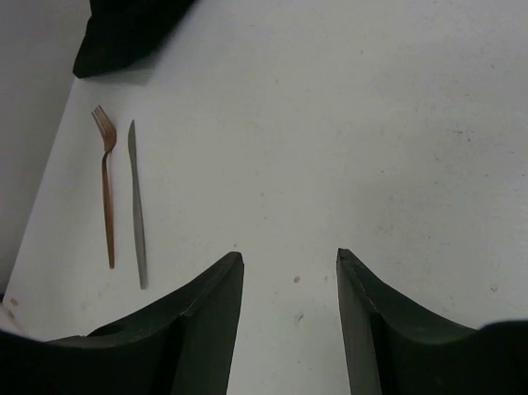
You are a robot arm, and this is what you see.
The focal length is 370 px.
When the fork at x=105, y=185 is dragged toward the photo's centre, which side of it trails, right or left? Left.
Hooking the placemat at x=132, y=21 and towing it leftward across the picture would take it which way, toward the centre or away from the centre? Away from the centre.
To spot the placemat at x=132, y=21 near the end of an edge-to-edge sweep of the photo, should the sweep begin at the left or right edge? Right.
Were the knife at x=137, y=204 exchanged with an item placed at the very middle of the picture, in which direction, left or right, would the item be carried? Left.
